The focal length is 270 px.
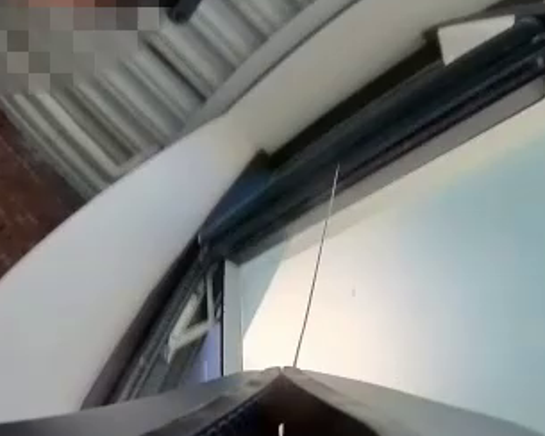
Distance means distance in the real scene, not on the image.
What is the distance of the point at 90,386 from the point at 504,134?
84.4cm

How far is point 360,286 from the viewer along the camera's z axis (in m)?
0.442

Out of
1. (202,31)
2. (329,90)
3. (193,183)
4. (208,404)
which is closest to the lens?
(208,404)

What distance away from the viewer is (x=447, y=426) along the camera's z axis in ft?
0.161

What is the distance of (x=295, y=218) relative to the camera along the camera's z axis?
0.564 meters

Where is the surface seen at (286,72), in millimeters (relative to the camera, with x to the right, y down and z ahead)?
(56, -613, 1068)

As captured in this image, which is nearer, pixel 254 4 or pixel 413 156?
pixel 413 156

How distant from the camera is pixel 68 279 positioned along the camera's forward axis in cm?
44.4

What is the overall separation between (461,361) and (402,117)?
39.1 cm

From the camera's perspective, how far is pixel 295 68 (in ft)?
3.456

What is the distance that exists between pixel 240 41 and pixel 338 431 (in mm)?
1611

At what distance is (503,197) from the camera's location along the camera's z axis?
1.094 feet

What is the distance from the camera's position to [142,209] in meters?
0.657

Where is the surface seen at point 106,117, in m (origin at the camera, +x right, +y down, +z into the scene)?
(-1.146, -0.708, 1.671)

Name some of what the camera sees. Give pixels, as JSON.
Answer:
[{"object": "cord", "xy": [317, 268]}]

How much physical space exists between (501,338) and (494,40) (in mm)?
457

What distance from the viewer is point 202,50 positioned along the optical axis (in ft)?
4.480

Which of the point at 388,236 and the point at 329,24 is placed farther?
the point at 329,24
